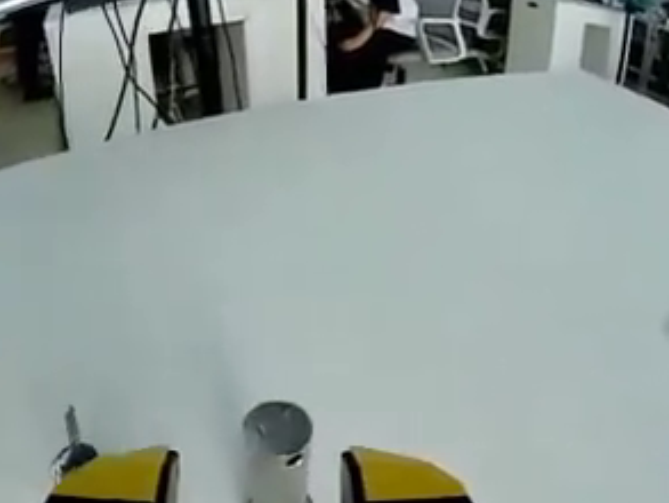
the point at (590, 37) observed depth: 114 inches
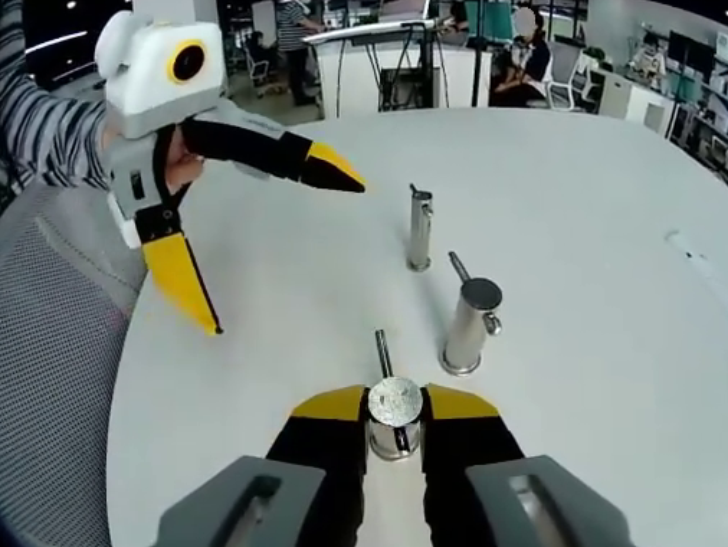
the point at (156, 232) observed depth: 5 inches
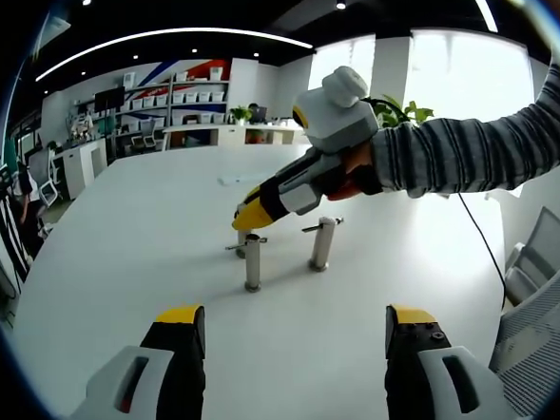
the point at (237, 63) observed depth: 167 inches
